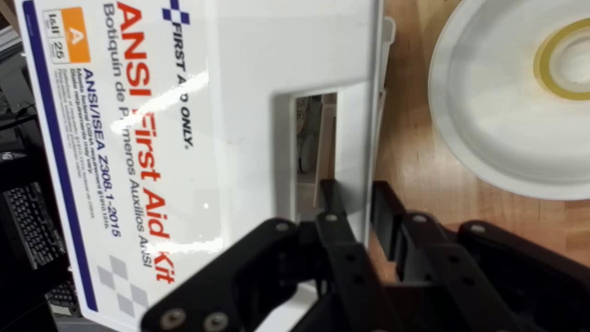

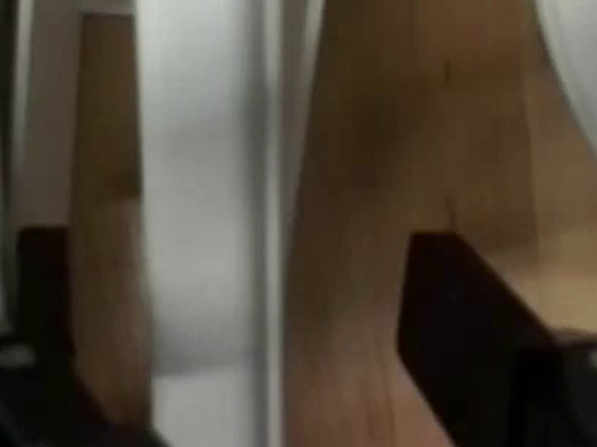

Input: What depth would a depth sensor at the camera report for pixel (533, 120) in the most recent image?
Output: 7 inches
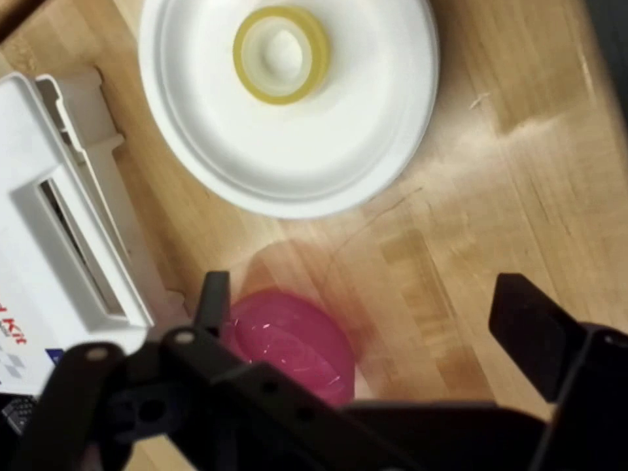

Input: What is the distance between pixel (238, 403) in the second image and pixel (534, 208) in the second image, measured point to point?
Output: 3 inches
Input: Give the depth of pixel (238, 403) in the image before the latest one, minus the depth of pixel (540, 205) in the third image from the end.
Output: -4 inches
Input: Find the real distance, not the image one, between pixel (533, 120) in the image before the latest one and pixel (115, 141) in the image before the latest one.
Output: 3 inches
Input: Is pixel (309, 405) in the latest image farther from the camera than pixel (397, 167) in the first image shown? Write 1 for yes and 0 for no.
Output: 0
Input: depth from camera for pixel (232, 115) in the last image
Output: 10 inches
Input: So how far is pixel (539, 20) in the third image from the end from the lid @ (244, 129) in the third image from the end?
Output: 8 inches
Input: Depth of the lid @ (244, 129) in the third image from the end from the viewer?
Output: 6 inches
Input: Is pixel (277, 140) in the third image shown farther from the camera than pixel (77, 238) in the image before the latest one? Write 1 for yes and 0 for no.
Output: 1
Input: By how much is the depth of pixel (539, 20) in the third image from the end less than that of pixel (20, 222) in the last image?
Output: 3 inches
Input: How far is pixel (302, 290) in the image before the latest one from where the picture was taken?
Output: 8 inches
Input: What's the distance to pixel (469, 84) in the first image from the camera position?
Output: 9 inches
